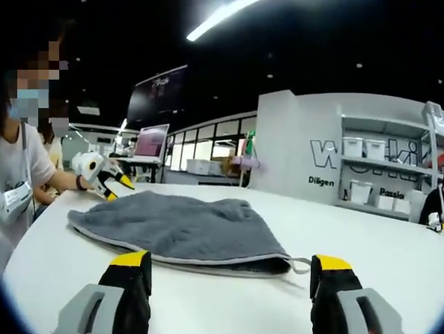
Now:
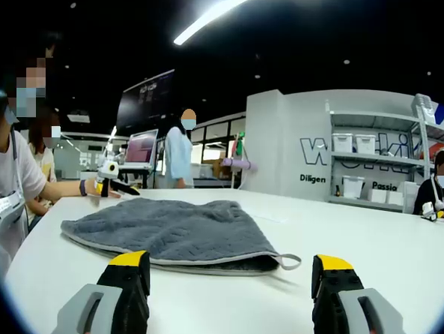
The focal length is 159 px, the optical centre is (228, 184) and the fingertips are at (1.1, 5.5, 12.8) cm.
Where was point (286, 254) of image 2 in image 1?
[299, 257]
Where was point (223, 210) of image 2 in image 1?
[233, 209]
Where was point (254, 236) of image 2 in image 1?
[266, 238]
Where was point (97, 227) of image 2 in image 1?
[105, 220]
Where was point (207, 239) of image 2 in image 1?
[217, 238]
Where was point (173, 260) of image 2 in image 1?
[182, 258]
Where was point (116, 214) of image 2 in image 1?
[124, 207]
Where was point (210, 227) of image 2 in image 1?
[221, 226]
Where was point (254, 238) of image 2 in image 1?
[265, 239]
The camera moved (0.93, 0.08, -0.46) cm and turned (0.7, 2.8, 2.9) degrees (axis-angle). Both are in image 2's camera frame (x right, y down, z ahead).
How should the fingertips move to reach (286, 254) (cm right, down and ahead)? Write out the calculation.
Match in image 1: (299, 257)
Lens distortion: too large to triangulate
Depth ≈ 16.9 cm
Right of the camera ≈ 7.0 cm
Down from the camera ≈ 8.4 cm
Offset = (right, down, depth) − fingertips = (7.0, 8.4, 16.9) − (1.1, 5.5, 12.8) = (5.9, 2.9, 4.1) cm
Between the fingers? no
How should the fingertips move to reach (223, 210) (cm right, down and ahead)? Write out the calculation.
Match in image 1: (233, 209)
Lens distortion: small
With the camera's turn undone = (233, 209) rotated by (-0.7, -2.8, -2.9) degrees = (227, 211)
Shift in x = 227 − 223 = 4 px, too small to triangulate
Depth ≈ 35.5 cm
Right of the camera = (x − centre x) × depth ÷ focal length = (223 − 228) × 35.5 ÷ 159 = -1.1 cm
Down from the camera = (y − centre y) × depth ÷ focal length = (210 − 184) × 35.5 ÷ 159 = 5.8 cm
Offset = (right, down, depth) − fingertips = (-1.1, 5.8, 35.5) − (1.1, 5.5, 12.8) = (-2.2, 0.3, 22.7) cm
Between the fingers? no
